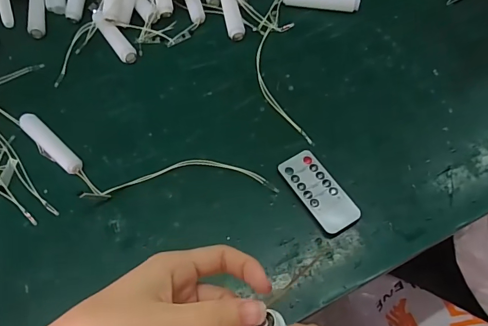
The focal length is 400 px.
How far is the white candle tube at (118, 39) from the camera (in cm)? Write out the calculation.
Opposite edges: (100, 20), (133, 63)
Physical span parallel to the image plane: about 6.4 cm
Span in the image = sqrt((133 - 100)^2 + (63 - 20)^2) = 54 px
Depth = focal length * physical span / span in the image = 400 * 6.4 / 54 = 47.4 cm
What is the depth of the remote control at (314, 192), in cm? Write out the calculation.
Opposite edges: (291, 157), (346, 228)
Physical span parallel to the image plane: about 8.5 cm
Span in the image = sqrt((346 - 291)^2 + (228 - 157)^2) = 90 px
Depth = focal length * physical span / span in the image = 400 * 8.5 / 90 = 37.8 cm
